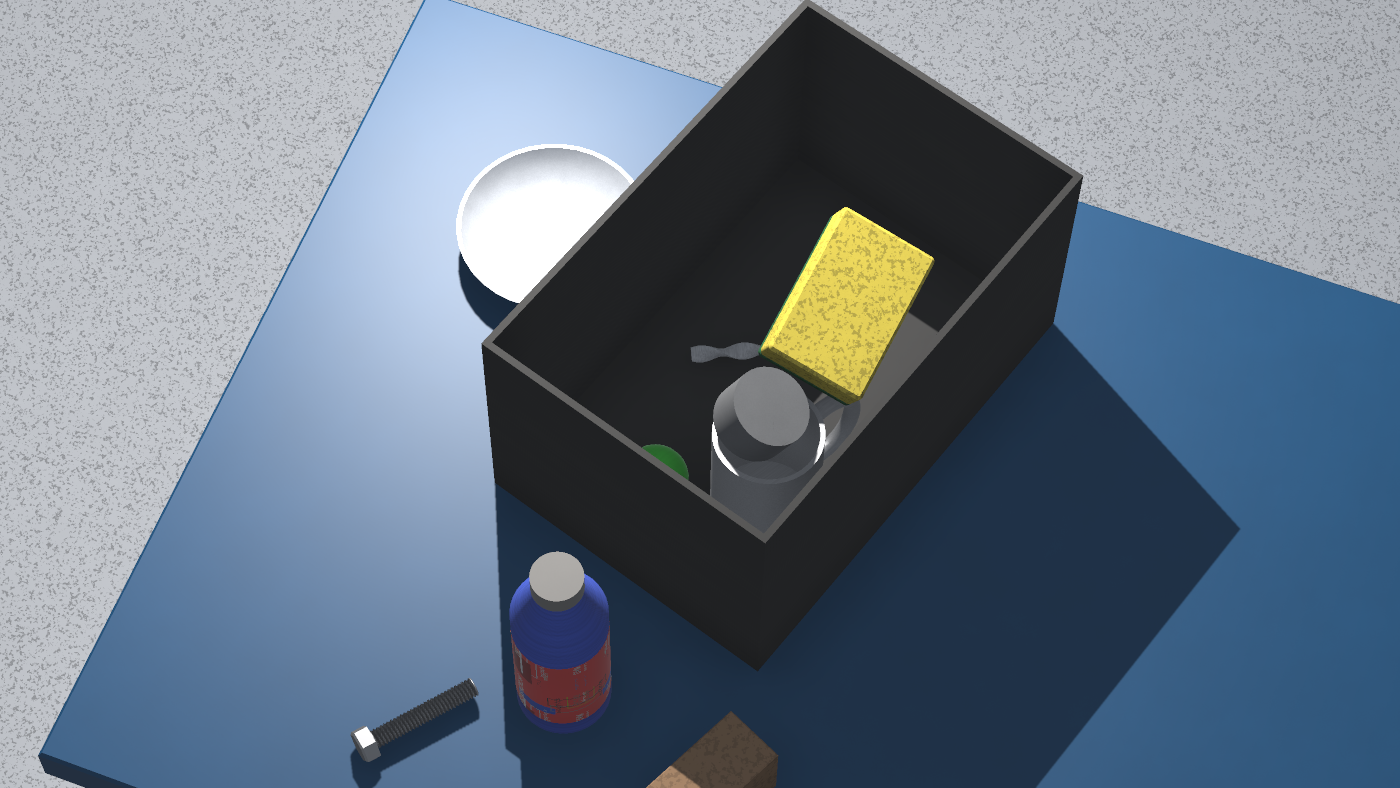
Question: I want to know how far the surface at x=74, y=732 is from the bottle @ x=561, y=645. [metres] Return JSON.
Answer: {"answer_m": 0.3}

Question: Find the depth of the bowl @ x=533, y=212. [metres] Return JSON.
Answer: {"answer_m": 2.1}

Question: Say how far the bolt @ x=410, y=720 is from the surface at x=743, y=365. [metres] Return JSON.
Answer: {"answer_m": 0.3}

